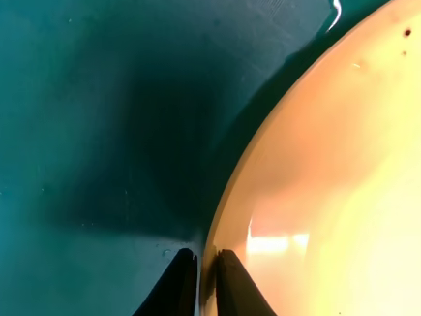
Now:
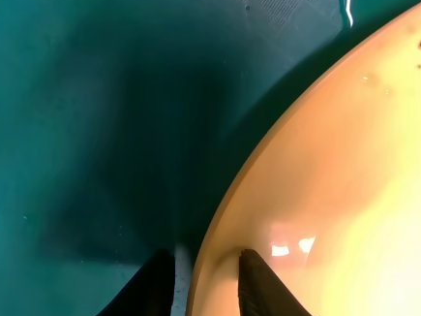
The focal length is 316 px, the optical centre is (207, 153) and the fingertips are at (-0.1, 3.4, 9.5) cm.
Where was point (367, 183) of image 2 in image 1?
[364, 160]
